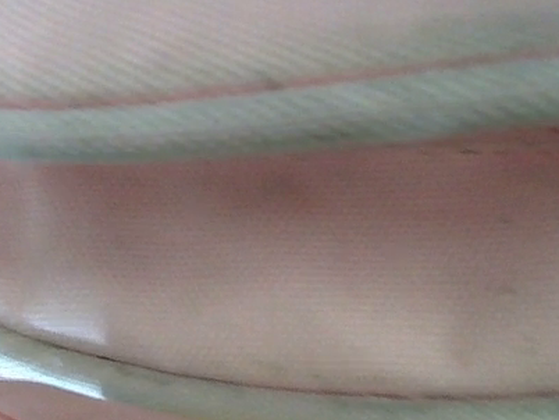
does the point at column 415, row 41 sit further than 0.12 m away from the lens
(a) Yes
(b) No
b
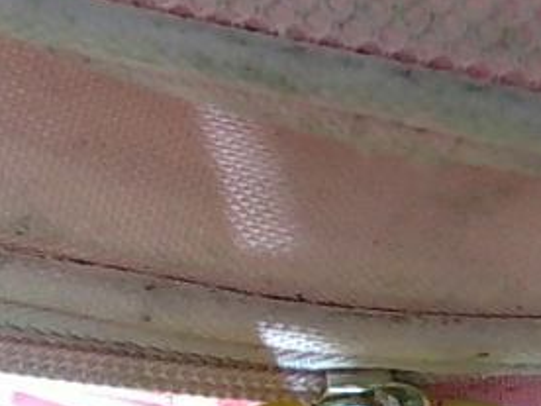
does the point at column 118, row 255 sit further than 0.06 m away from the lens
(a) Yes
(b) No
a
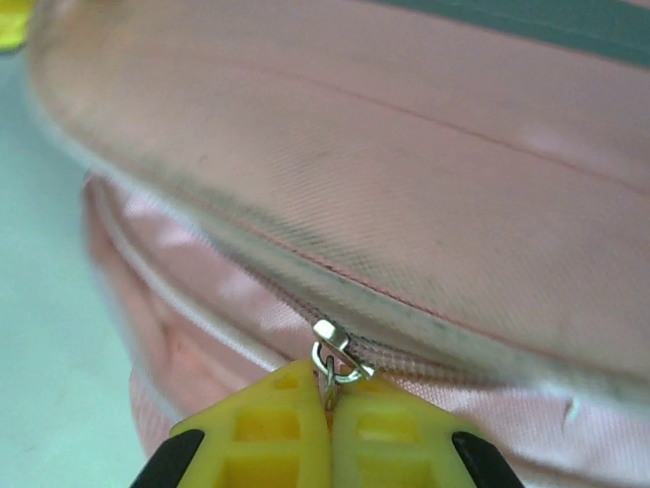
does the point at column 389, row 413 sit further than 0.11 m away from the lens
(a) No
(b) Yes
a
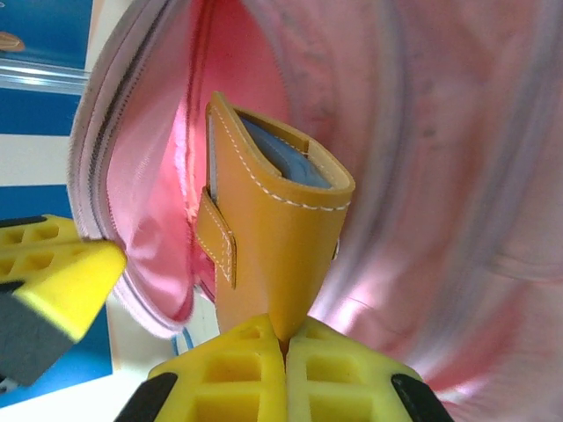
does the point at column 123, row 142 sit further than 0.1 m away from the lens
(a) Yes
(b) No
a
